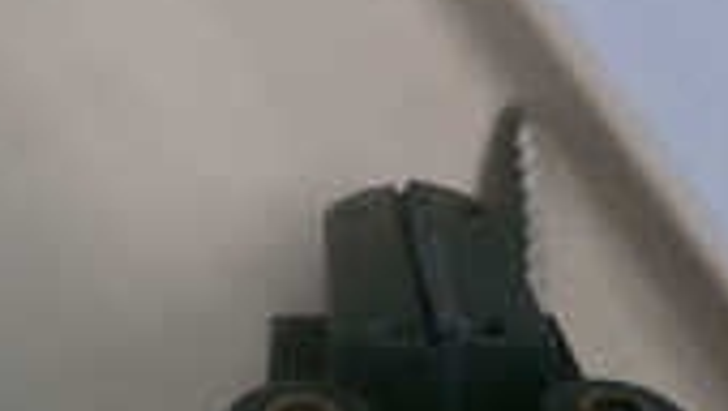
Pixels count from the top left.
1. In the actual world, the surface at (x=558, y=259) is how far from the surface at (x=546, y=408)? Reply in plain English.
The straight-line distance between the surface at (x=558, y=259) and the surface at (x=546, y=408) is 1.6 inches.
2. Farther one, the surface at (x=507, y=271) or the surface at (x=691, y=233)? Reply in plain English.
Comparing how far the surface at (x=507, y=271) and the surface at (x=691, y=233) are from the camera, the farther is the surface at (x=691, y=233).
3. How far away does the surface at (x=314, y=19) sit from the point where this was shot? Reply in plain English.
From where the picture was taken, the surface at (x=314, y=19) is about 4.6 inches away.
